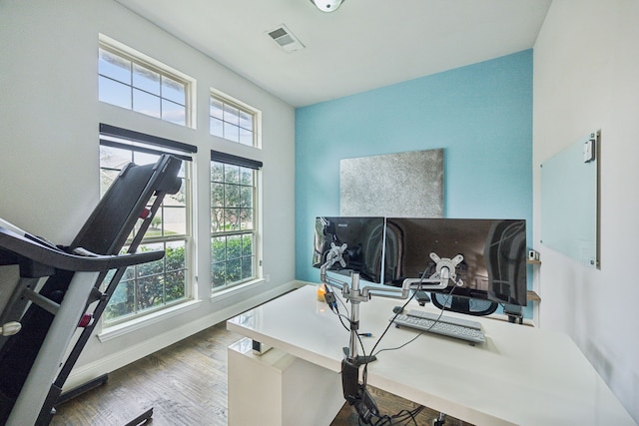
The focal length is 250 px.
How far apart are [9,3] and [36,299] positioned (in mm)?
1915

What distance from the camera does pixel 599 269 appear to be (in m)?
1.23

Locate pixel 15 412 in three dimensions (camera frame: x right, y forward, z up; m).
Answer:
(-1.22, 0.99, -0.80)

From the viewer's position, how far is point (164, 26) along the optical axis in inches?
91.2

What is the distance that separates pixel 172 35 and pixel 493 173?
147 inches

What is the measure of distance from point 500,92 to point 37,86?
4150 millimetres

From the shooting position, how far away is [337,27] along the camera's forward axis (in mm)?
2342

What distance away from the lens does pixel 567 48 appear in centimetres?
168

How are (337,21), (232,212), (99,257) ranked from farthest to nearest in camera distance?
1. (232,212)
2. (337,21)
3. (99,257)

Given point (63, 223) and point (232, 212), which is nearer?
point (63, 223)

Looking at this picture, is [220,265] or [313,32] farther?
[220,265]

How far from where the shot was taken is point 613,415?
0.68 meters

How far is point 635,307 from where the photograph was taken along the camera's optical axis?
37.4 inches

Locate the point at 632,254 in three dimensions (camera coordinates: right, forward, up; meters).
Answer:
(1.25, 0.98, -0.17)

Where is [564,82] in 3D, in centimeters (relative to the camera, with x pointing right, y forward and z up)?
(173, 174, 92)

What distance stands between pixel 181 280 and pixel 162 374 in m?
0.89

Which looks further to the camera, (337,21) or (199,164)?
(199,164)

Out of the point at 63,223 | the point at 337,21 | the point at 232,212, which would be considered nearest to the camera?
the point at 63,223

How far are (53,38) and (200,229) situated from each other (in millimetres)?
1808

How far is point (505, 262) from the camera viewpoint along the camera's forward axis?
3.42 ft

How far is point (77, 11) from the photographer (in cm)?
183

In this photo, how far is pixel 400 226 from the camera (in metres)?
1.24

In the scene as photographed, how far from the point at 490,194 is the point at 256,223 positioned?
3027 millimetres
